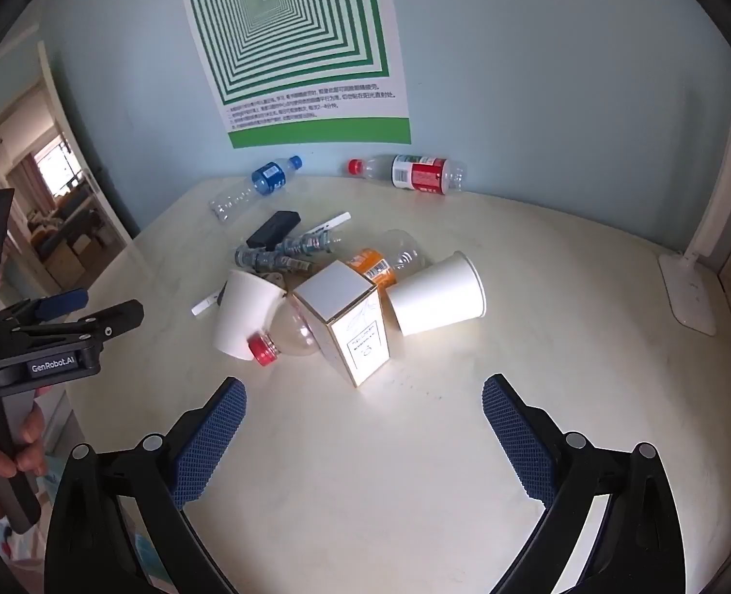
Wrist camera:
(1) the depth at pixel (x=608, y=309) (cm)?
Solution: 27.4 centimetres
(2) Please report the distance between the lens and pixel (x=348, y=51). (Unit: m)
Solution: 0.371 metres
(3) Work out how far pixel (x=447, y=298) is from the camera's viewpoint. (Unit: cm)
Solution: 27.0 centimetres
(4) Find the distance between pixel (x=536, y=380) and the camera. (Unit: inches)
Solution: 9.7 inches
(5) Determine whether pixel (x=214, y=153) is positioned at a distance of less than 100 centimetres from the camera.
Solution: yes
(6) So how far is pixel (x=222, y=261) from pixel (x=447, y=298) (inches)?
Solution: 14.6 inches
